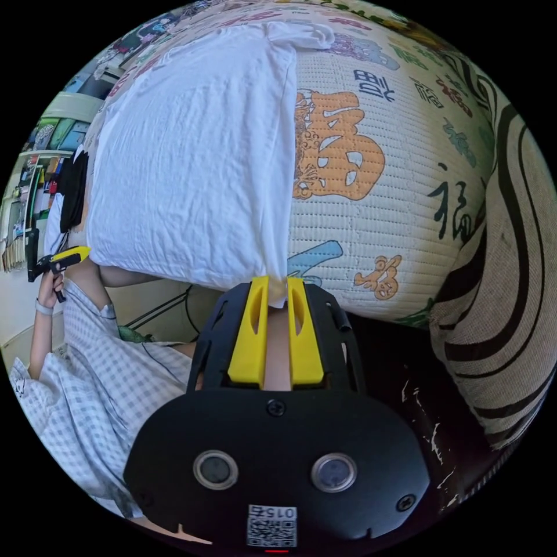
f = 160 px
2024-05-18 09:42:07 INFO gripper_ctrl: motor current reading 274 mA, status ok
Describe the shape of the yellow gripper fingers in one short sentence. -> They are long wedges that taper toward their tips.
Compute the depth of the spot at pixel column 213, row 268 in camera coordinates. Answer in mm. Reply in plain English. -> Along the camera's viewing axis, the spot at pixel column 213, row 268 is 182 mm out.
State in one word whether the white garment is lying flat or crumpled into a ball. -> Flat
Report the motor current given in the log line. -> 274 mA
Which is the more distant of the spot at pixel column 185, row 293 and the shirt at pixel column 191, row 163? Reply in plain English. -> Seen from the camera, of the spot at pixel column 185, row 293 and the shirt at pixel column 191, row 163 the further one is the spot at pixel column 185, row 293.
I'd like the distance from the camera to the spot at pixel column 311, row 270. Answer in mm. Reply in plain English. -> Measured from the camera, the spot at pixel column 311, row 270 is 160 mm away.
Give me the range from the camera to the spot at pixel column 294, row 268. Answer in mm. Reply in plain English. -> The distance between the lens and the spot at pixel column 294, row 268 is 163 mm.
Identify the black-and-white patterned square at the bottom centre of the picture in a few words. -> A QR code label
